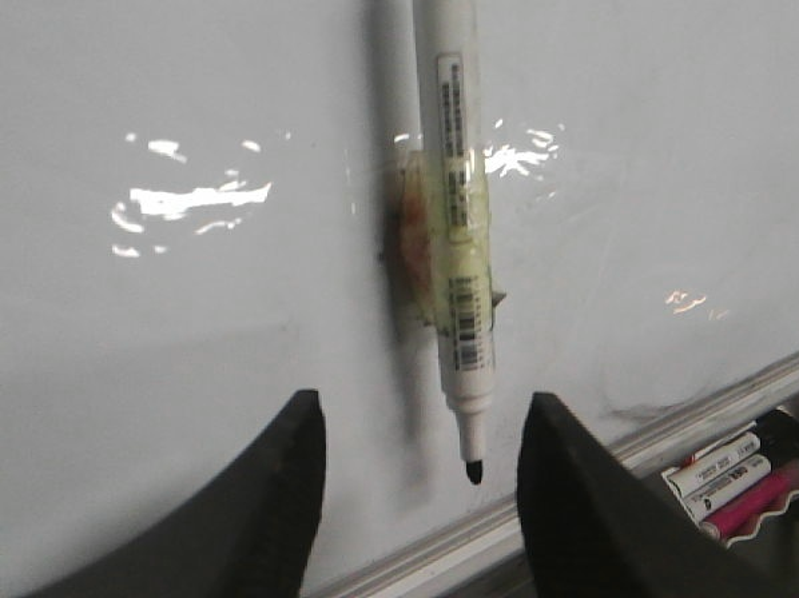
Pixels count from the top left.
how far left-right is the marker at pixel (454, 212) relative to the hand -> Right: 0.3 inches.
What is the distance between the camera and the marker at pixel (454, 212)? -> Approximately 6.5 inches.
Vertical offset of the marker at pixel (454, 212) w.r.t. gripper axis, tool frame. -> Up: 0.9 inches.
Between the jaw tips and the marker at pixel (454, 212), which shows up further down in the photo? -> The jaw tips.
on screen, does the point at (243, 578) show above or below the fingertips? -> Below.
